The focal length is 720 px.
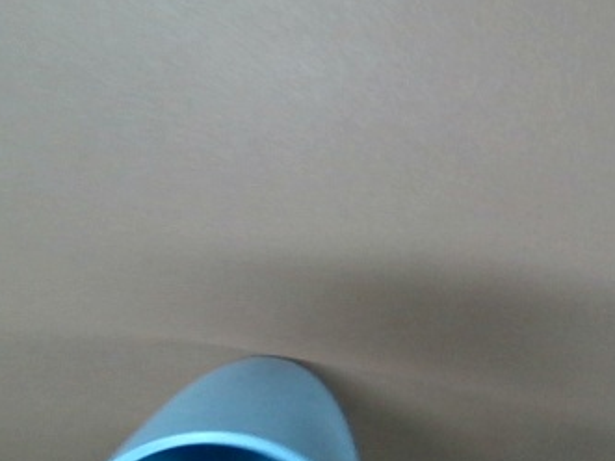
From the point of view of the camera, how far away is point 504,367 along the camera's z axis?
0.881ft

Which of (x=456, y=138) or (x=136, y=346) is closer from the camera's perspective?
(x=456, y=138)

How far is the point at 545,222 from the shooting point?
25.9 cm

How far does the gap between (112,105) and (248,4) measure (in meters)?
0.061

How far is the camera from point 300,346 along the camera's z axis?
0.274 m

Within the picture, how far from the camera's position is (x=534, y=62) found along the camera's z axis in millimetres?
250

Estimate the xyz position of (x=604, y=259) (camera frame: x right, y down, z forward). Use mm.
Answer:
(110, 11, 259)

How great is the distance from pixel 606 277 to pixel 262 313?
129 mm

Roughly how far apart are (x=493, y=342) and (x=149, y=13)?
173 millimetres

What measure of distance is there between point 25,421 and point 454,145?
19.5 centimetres

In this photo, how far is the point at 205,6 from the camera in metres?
0.257

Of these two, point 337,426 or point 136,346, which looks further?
point 136,346

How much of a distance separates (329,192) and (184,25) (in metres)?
0.078

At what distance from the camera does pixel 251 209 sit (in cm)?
26.7

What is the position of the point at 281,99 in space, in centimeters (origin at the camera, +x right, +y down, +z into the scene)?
(-0.9, -4.7, 26.0)

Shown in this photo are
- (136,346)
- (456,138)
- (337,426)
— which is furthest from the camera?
(136,346)

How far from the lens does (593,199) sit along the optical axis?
0.840ft

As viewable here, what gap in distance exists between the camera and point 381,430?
0.275 metres

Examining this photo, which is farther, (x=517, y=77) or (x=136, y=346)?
(x=136, y=346)

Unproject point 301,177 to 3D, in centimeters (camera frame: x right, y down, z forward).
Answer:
(-0.2, -1.9, 26.4)

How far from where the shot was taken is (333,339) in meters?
0.272

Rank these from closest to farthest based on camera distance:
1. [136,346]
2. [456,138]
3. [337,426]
[337,426] < [456,138] < [136,346]

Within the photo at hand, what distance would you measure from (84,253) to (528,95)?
0.566 feet
